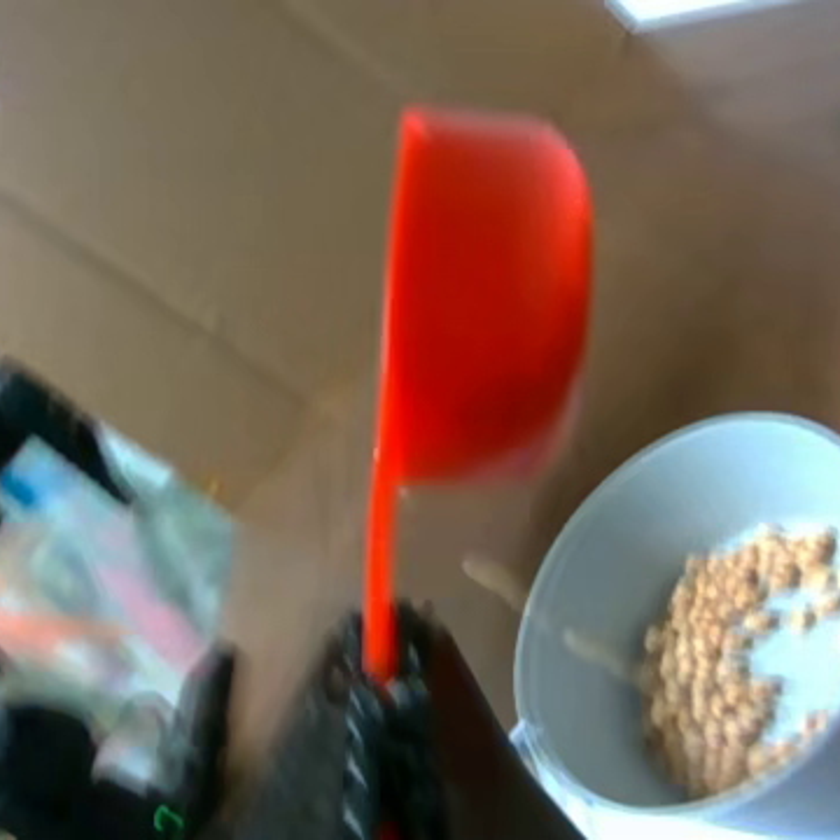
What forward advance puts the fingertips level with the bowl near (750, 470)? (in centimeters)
It's 13.2 centimeters.

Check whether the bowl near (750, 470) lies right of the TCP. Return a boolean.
True

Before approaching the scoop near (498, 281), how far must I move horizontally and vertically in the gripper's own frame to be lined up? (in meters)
Move the gripper 0.016 meters to the right and 0.046 meters up.

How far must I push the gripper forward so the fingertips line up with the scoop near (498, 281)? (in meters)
I'd say 0.024 meters.

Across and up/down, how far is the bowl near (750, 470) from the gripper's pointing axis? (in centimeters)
To line the gripper up with the bowl near (750, 470) in its own frame, it should move 11.4 centimeters to the right and 4.0 centimeters down.

